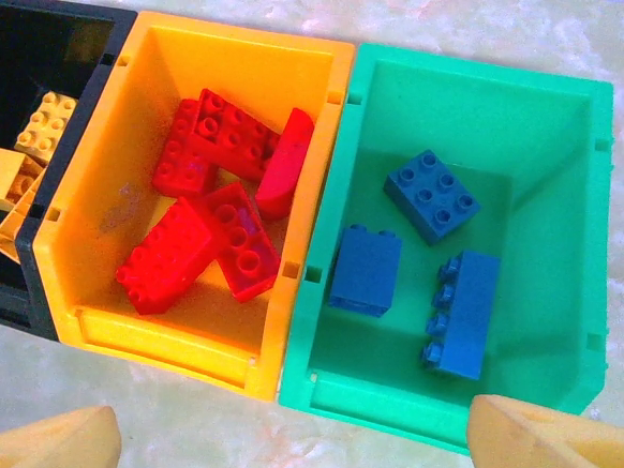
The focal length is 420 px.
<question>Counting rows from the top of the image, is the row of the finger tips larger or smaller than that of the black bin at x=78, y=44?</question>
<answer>larger</answer>
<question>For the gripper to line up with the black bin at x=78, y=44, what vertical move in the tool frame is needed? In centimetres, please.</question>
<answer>up by 8.5</answer>
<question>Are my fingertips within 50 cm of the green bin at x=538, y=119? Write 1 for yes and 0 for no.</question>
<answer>1</answer>
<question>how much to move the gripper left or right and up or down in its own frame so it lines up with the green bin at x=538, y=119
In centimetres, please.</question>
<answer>right by 12.7 and up by 4.8</answer>
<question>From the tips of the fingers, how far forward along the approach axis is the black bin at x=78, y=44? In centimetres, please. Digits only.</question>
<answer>21.2</answer>
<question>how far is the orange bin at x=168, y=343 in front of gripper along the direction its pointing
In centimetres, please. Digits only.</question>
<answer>10.1</answer>
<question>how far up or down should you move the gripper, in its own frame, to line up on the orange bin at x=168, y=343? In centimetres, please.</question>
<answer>down by 5.3</answer>
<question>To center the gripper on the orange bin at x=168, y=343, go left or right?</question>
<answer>left</answer>
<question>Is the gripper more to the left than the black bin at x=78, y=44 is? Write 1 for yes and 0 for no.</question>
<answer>0</answer>
